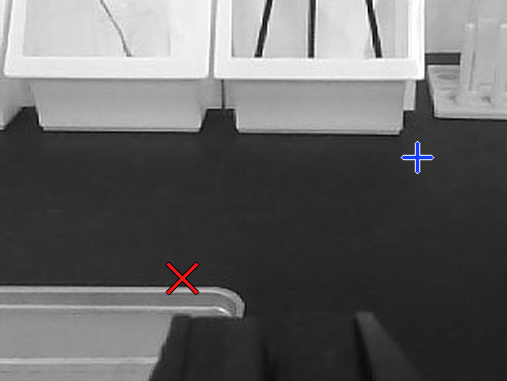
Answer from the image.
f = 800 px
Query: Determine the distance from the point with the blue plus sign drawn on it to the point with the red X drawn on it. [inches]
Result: Close to 8.7 inches.
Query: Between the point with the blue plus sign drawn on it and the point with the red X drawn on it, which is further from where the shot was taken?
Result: The point with the blue plus sign drawn on it lies farther out.
